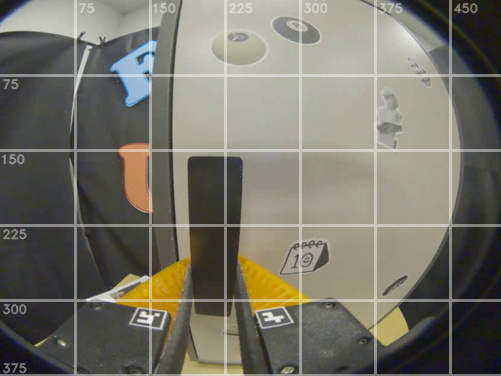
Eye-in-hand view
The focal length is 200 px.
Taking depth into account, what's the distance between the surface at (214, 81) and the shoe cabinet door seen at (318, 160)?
roughly 0.104 m

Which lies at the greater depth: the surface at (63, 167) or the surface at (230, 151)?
the surface at (63, 167)

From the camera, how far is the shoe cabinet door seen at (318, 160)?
roughly 0.145 m

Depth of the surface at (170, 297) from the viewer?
roughly 0.081 m

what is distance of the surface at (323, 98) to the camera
roughly 0.135 m

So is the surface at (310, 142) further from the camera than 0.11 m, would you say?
yes

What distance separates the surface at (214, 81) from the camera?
roughly 0.129 m

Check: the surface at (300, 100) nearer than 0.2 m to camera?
yes

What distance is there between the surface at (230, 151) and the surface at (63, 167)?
roughly 0.872 m

